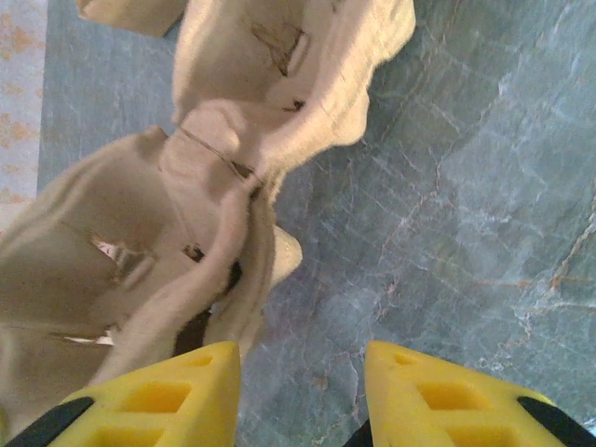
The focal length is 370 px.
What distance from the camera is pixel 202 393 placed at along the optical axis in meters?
0.065

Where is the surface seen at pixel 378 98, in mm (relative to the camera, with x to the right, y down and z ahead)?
(36, -57, 170)

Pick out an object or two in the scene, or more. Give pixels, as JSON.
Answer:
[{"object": "carrier", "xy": [187, 214]}]

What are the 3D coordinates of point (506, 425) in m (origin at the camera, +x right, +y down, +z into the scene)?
(0.032, 0.032, 0.057)

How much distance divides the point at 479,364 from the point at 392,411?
4.34 inches

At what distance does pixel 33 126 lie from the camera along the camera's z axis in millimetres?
554

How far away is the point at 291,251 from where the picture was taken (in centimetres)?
16.4

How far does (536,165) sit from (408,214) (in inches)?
2.15

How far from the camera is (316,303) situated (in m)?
0.216

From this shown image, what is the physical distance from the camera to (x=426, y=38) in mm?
151

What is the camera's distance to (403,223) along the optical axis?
17.1cm

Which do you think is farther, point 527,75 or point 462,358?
point 462,358

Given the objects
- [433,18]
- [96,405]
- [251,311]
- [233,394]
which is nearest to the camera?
[96,405]

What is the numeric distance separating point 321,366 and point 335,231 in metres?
0.086

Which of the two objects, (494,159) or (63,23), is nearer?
(494,159)

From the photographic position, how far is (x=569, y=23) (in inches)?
4.73

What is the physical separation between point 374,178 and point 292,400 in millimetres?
163

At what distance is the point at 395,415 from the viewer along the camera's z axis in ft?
0.221
